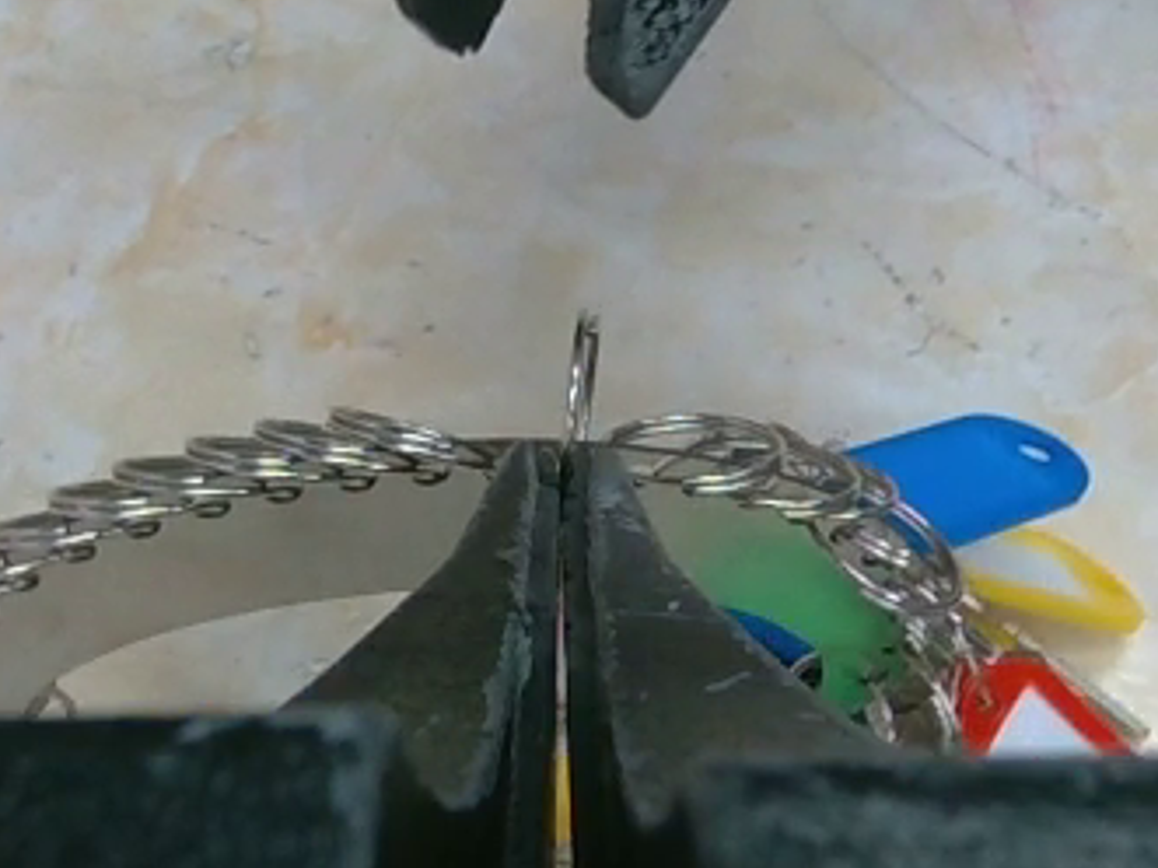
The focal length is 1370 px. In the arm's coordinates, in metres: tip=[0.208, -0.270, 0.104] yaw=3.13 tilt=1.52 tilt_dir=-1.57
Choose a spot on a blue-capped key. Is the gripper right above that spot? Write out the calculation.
Blue-capped key: pixel (981, 474)
Where the gripper would land: (674, 765)
Error right in the image ≈ 0.052 m
Error up in the image ≈ 0.029 m
Image right, in the arm's axes = (cos(yaw), sin(yaw)) = (cos(3.13), sin(3.13)) = (-1.000, 0.012)
Image up, in the arm's axes = (-sin(yaw), cos(yaw)) = (-0.012, -1.000)
Move = error right * image right + error up * image up = 0.052 * (-1.000, 0.012) + 0.029 * (-0.012, -1.000) = (-0.052, -0.028) m
New position = tip + move = (0.208, -0.270) + (-0.052, -0.028) = (0.156, -0.298) m
Distance to move = sqrt((-0.052)^2 + (-0.028)^2) = 0.059 m
Lined up (within 0.02 m)? 0.059 >= 0.02, so no
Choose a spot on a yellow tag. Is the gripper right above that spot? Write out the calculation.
Yellow tag: pixel (1026, 572)
Where the gripper would land: (674, 765)
Error right in the image ≈ 0.060 m
Error up in the image ≈ 0.027 m
Image right, in the arm's axes = (cos(yaw), sin(yaw)) = (cos(3.13), sin(3.13)) = (-1.000, 0.012)
Image up, in the arm's axes = (-sin(yaw), cos(yaw)) = (-0.012, -1.000)
Move = error right * image right + error up * image up = 0.060 * (-1.000, 0.012) + 0.027 * (-0.012, -1.000) = (-0.060, -0.026) m
New position = tip + move = (0.208, -0.270) + (-0.060, -0.026) = (0.148, -0.296) m
Distance to move = sqrt((-0.060)^2 + (-0.026)^2) = 0.065 m
Lined up (within 0.02 m)? 0.065 >= 0.02, so no
